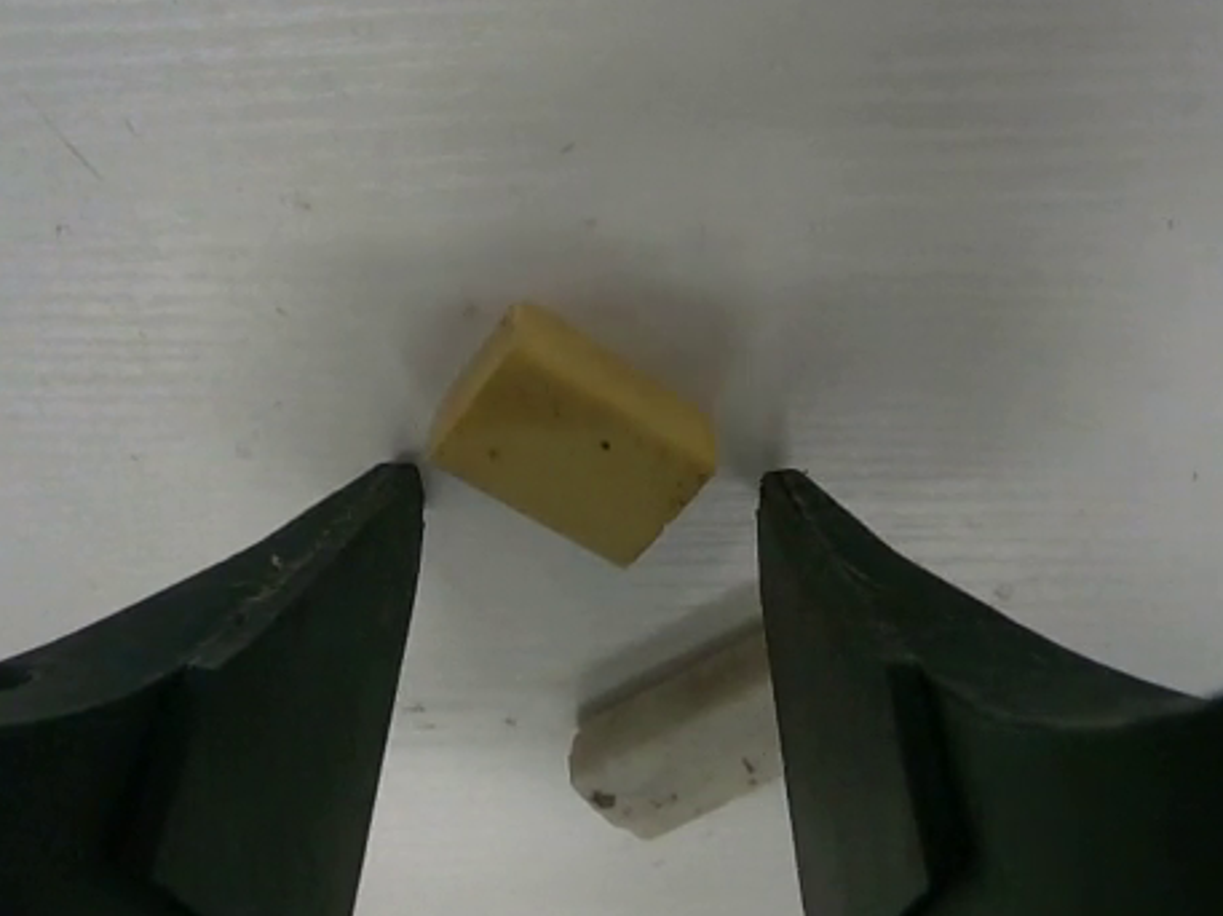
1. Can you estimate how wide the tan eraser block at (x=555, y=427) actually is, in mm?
23 mm
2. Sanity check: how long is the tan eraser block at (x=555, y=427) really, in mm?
33 mm
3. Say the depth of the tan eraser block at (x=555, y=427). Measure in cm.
13 cm
